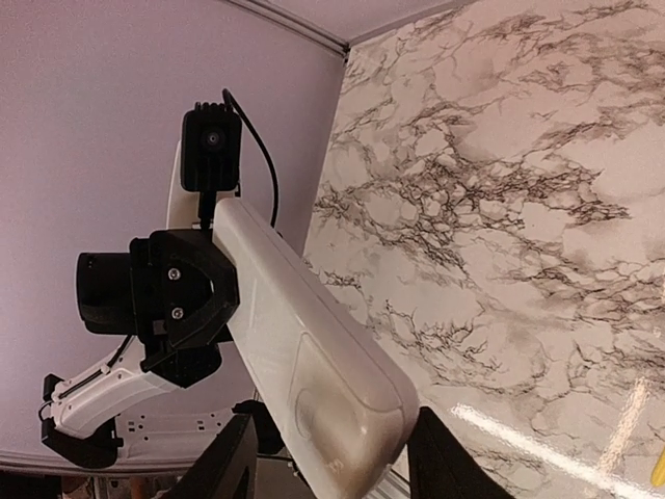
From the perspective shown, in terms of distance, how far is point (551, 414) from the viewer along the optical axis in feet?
0.93

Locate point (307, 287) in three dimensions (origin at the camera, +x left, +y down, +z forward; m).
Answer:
(0.005, 0.012, 0.104)

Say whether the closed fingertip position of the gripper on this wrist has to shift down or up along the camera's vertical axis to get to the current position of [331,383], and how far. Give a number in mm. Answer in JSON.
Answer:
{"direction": "up", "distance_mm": 19}

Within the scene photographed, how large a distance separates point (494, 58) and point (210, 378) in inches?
31.34

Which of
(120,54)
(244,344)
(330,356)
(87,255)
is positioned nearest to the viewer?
(330,356)

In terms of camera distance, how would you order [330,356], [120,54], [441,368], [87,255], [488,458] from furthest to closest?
[120,54] → [441,368] → [488,458] → [87,255] → [330,356]

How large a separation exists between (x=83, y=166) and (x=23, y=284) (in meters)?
0.24

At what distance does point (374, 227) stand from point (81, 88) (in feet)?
1.87

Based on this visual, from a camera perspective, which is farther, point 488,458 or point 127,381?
point 488,458

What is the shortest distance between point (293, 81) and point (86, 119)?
1.409ft

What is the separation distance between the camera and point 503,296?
360 millimetres

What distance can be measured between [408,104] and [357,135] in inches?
4.88

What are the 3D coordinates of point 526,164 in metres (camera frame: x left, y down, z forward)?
(-0.229, -0.093, 0.355)

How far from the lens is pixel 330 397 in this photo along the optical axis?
0.266 ft

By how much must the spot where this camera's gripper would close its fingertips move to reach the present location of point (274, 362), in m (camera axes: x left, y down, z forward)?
(0.018, -0.014, 0.016)

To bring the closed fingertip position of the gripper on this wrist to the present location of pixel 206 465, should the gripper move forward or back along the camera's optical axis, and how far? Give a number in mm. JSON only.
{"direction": "back", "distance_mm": 30}

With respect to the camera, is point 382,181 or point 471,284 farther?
point 382,181

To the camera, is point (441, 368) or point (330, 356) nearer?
point (330, 356)

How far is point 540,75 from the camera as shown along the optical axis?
34.3cm

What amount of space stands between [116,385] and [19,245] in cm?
39.7

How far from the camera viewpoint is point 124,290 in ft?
0.80

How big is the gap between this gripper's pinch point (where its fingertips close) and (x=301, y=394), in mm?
13

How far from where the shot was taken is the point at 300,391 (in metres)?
0.10

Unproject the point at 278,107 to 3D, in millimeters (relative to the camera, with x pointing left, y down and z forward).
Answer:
(95, -290, 708)

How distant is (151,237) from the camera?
190mm

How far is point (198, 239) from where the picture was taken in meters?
0.17

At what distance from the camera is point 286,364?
0.337ft
